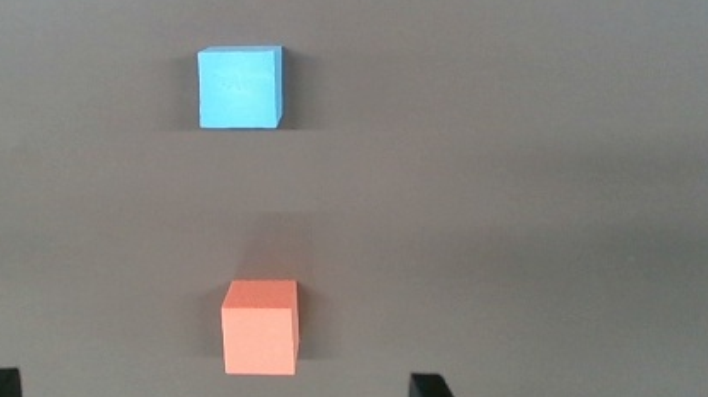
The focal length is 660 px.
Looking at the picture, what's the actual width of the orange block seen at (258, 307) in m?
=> around 0.064 m
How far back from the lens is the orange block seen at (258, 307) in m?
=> around 0.562 m
